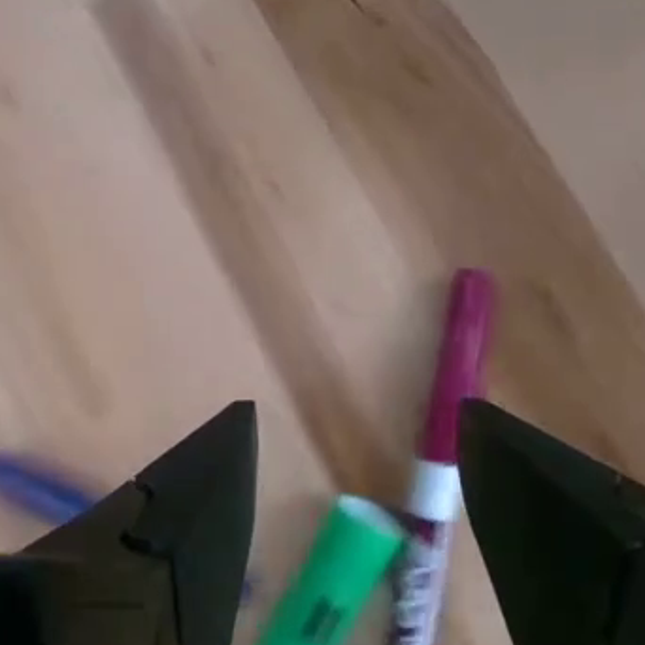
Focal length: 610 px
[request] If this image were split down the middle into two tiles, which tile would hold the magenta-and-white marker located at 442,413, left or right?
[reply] Right.
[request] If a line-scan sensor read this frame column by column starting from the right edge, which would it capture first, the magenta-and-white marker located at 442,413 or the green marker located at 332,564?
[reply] The magenta-and-white marker.
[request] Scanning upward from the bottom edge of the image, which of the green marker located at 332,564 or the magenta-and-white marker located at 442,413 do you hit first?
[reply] The green marker.
